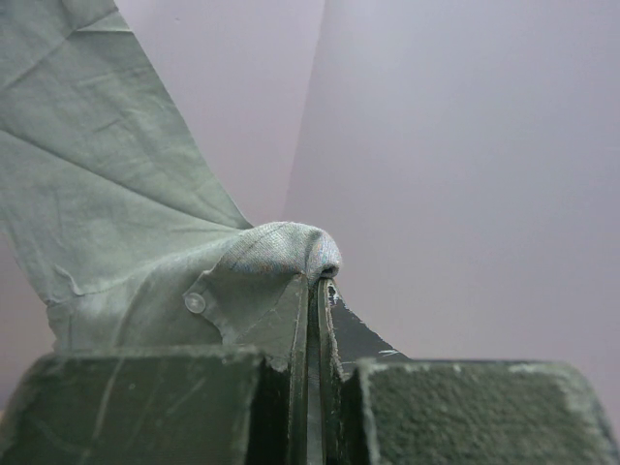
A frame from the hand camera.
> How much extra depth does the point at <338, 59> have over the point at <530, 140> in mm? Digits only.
242
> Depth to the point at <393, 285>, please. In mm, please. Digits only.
713
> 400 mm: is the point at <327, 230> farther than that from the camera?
yes
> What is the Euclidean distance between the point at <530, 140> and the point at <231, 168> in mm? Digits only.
548
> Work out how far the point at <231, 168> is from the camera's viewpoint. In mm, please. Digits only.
796
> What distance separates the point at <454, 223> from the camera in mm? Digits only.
611
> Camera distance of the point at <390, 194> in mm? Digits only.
700
